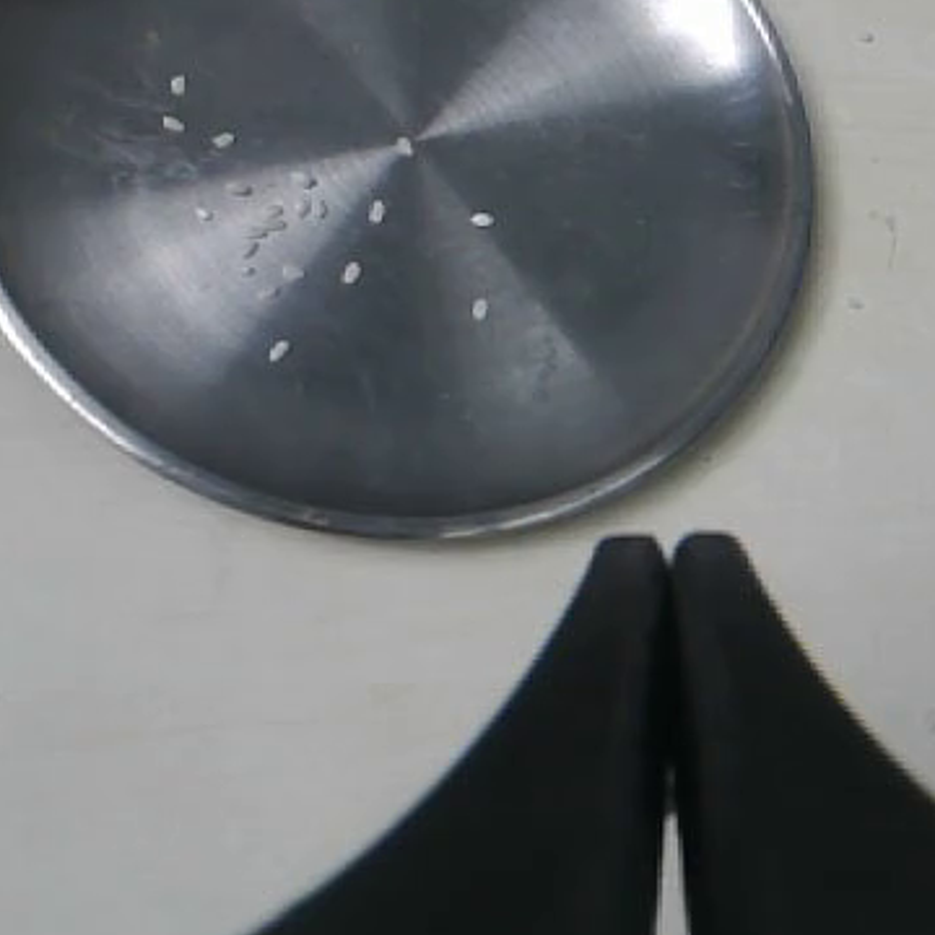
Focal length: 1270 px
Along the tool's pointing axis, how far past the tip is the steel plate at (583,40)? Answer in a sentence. Along where the gripper points, the separation between its tips and the steel plate is 23.3 centimeters.
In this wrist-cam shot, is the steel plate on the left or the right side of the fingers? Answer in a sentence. Measured against the claw, the steel plate lies left.
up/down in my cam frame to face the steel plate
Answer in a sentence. To face the steel plate head-on, the arm should shift in its camera frame up.
